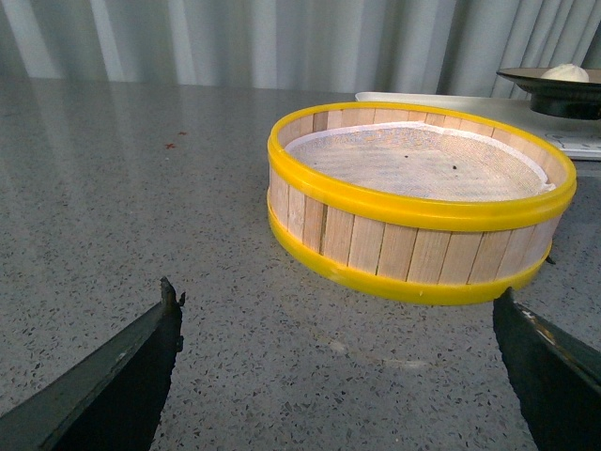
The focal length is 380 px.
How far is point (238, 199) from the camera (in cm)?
32.5
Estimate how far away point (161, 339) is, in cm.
8.5
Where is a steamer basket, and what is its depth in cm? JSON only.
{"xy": [387, 244], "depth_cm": 20.5}
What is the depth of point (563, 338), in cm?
8.0
